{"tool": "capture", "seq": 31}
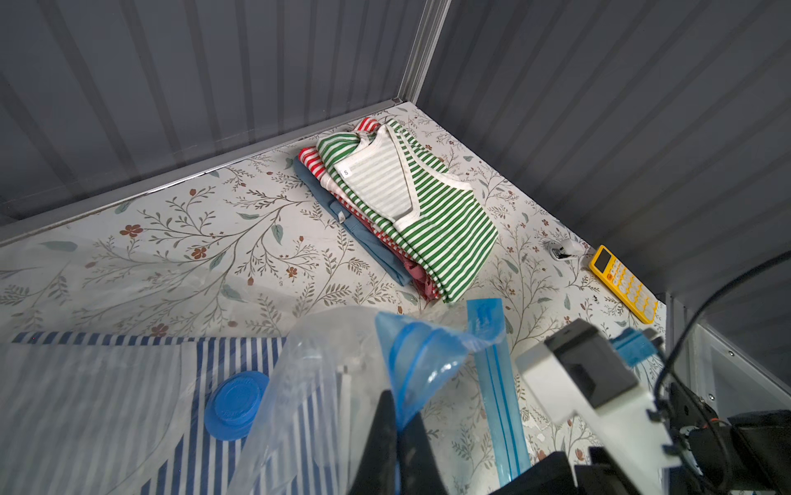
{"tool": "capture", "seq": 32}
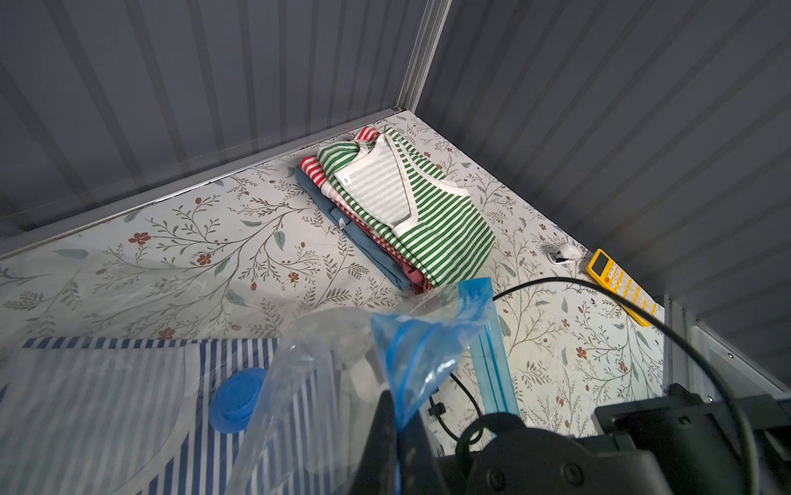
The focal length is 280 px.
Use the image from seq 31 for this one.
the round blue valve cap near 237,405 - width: 4.5 centimeters.
